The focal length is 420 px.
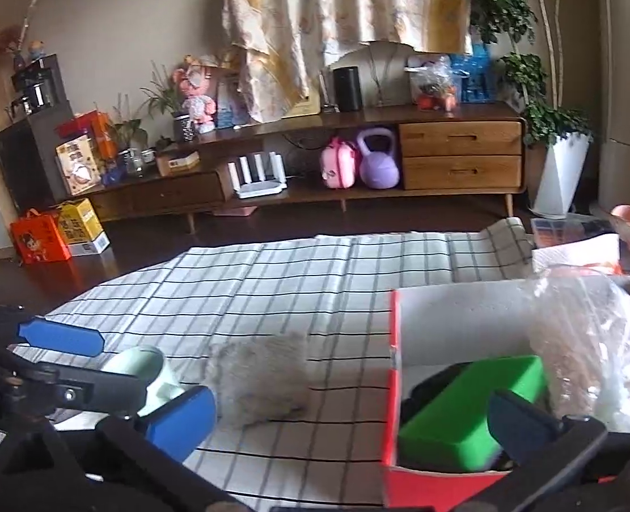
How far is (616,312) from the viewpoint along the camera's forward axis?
0.875ft

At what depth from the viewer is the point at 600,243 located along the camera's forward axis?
16.46 inches

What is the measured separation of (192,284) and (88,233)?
5.908ft

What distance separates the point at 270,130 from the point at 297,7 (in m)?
0.590

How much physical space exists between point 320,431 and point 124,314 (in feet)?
1.419

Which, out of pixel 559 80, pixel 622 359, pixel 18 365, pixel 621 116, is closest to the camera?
pixel 18 365

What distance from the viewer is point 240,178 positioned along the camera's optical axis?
2.059 metres

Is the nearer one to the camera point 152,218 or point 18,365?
point 18,365

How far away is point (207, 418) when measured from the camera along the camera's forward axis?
12.1 centimetres

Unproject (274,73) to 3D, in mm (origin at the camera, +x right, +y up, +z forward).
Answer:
(-204, 859, 1855)

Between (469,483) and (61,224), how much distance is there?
2513mm

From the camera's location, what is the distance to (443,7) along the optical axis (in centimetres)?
152.9

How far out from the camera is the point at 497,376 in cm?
28.1

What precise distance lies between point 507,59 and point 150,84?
183.1 centimetres

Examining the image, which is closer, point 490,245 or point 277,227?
point 490,245

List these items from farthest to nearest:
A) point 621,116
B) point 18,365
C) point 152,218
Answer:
point 152,218
point 621,116
point 18,365

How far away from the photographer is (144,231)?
2.328 m

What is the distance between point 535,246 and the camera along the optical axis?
0.574 metres

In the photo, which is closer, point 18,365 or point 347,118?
point 18,365

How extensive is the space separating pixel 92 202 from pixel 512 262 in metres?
2.262

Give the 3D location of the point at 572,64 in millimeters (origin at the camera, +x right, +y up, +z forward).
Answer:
(1066, 853, 1426)

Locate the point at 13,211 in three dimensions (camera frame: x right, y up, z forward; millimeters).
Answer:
(-2194, 369, 2487)

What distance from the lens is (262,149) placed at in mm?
2000
